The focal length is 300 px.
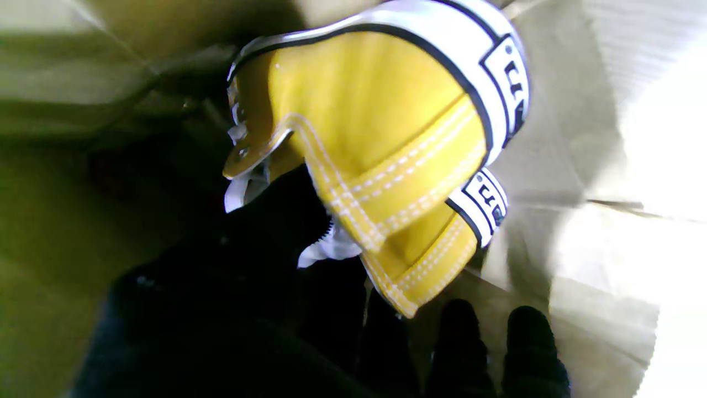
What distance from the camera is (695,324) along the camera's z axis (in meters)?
0.109

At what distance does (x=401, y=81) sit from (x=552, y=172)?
7.2 cm

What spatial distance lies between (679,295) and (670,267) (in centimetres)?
1.4

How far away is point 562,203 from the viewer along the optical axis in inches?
4.64

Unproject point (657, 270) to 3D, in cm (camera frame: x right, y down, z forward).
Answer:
(10.8, 2.4, 10.6)

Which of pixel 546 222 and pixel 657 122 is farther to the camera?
pixel 546 222

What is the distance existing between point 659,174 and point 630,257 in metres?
0.038

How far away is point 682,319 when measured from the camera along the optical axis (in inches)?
4.38

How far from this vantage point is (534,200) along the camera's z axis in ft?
0.414

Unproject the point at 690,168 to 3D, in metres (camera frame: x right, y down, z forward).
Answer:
(0.093, -0.010, 0.082)

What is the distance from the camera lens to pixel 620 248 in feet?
0.365

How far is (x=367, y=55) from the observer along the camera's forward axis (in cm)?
8.1

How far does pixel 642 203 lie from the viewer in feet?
0.317

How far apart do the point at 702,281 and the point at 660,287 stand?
14 mm

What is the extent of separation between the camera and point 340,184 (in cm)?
7.8

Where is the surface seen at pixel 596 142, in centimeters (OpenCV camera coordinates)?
(7.7, -2.0, 9.6)

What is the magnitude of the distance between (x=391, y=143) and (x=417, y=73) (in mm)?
21

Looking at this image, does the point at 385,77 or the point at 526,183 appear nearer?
the point at 385,77

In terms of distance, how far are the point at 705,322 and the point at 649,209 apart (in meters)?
0.052

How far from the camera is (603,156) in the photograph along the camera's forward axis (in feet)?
0.316
